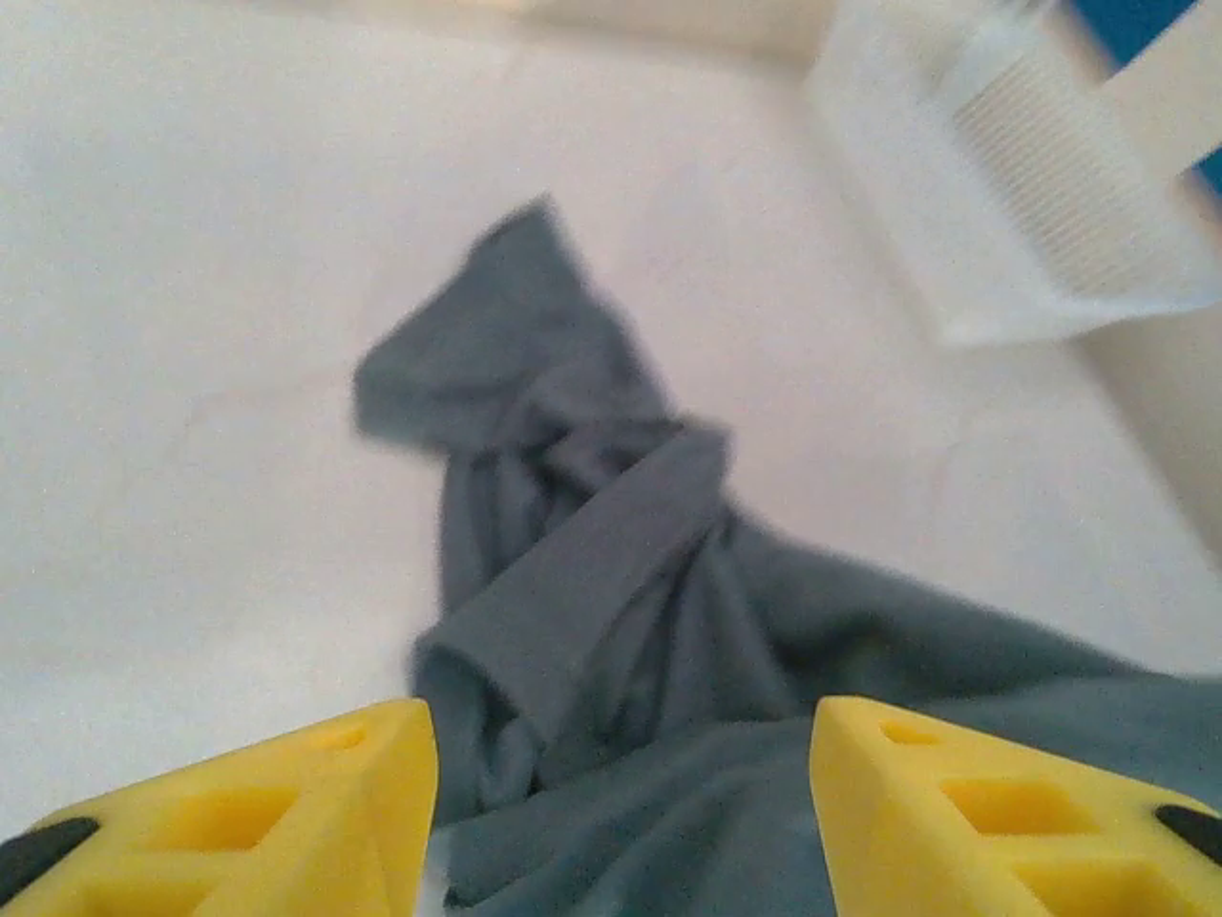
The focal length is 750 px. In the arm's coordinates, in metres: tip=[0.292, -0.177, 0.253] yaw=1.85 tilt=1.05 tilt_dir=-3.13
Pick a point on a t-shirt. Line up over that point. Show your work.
T-shirt: at (611, 574)
Spot straight below the gripper: (363, 851)
Error right in the image: about 0.086 m
Error up in the image: about 0.113 m
Image right, in the arm's axes = (cos(yaw), sin(yaw)) = (cos(1.85), sin(1.85)) = (-0.276, 0.961)
Image up, in the arm's axes = (-sin(yaw), cos(yaw)) = (-0.961, -0.276)
Move = error right * image right + error up * image up = 0.086 * (-0.276, 0.961) + 0.113 * (-0.961, -0.276) = (-0.132, 0.051) m
Goal = tip + move = (0.292, -0.177) + (-0.132, 0.051) = (0.160, -0.126) m
Length of the move = sqrt((-0.132)^2 + 0.051^2) = 0.142 m
Lined up to begin with (within 0.02 m)? 0.142 >= 0.02, so no
